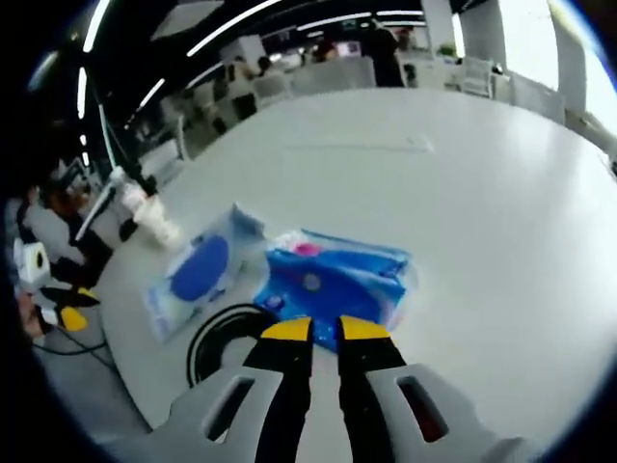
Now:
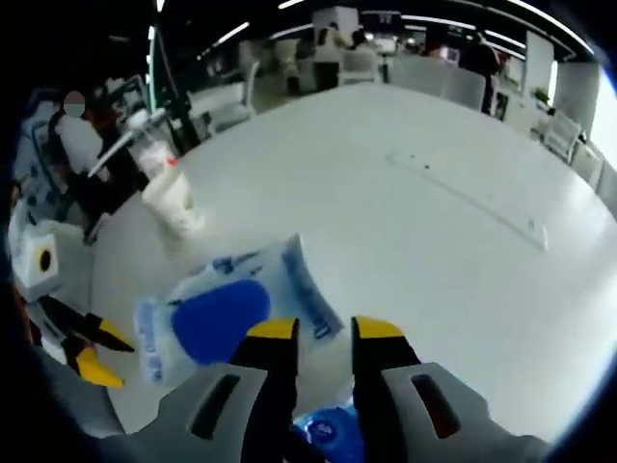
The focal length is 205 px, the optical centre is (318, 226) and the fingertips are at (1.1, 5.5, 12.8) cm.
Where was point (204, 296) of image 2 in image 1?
[189, 260]
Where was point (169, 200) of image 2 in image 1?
[152, 215]
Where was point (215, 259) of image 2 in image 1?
[191, 240]
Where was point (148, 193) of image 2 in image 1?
[136, 218]
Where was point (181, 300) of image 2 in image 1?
[173, 273]
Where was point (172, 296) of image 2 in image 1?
[167, 274]
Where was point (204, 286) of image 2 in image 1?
[187, 256]
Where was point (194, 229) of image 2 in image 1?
[172, 235]
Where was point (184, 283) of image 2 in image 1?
[173, 262]
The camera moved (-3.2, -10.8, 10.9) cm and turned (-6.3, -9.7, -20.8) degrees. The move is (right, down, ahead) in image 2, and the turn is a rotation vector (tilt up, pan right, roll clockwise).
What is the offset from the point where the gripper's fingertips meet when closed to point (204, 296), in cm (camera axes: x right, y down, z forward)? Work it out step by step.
In image 1: (189, 260)
Lens distortion: too large to triangulate
Estimated depth ≈ 16.7 cm
Right of the camera ≈ -10.9 cm
Down from the camera ≈ 6.7 cm
From the fingertips = (right, down, depth) - fingertips = (-10.9, 6.7, 16.7) - (1.1, 5.5, 12.8) = (-12.0, 1.2, 3.9) cm
Between the fingers? no
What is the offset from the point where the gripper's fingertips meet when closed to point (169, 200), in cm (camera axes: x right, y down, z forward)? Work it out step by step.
In image 1: (152, 215)
Lens distortion: too large to triangulate
Estimated depth ≈ 18.2 cm
Right of the camera ≈ -16.5 cm
Down from the camera ≈ -2.9 cm
From the fingertips = (right, down, depth) - fingertips = (-16.5, -2.9, 18.2) - (1.1, 5.5, 12.8) = (-17.6, -8.4, 5.4) cm
Between the fingers? no
